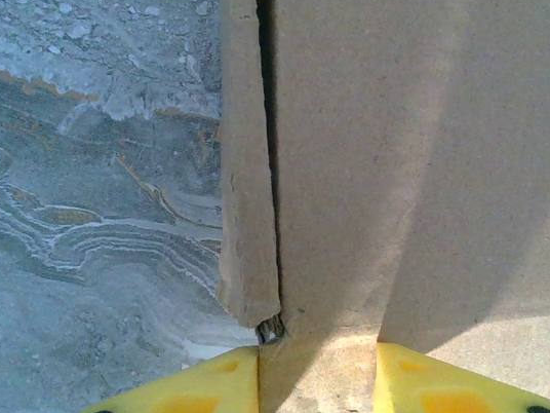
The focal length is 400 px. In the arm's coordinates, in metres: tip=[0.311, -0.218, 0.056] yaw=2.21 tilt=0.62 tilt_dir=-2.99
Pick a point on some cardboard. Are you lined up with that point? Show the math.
Cardboard: at (456, 118)
Spot straight below the gripper: (315, 369)
Gap right in the picture: about 0.032 m
Gap up in the picture: about 0.058 m
Picture right, in the arm's axes = (cos(yaw), sin(yaw)) = (cos(2.21), sin(2.21)) = (-0.597, 0.803)
Picture up, in the arm's axes = (-sin(yaw), cos(yaw)) = (-0.803, -0.597)
Move = gap right * picture right + gap up * picture up = 0.032 * (-0.597, 0.803) + 0.058 * (-0.803, -0.597) = (-0.066, -0.009) m
New position = tip + move = (0.311, -0.218) + (-0.066, -0.009) = (0.245, -0.227) m
Length of the move = sqrt((-0.066)^2 + (-0.009)^2) = 0.067 m
Lined up (within 0.02 m)? 0.067 >= 0.02, so no
